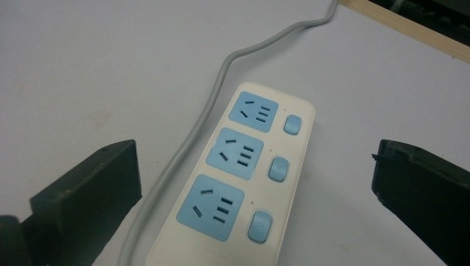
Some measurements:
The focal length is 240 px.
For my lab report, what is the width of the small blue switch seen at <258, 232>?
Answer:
11 millimeters
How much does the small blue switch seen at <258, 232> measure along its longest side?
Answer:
18 millimeters
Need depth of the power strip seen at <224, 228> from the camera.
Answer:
146 millimeters
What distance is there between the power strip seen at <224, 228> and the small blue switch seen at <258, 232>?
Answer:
21 millimeters
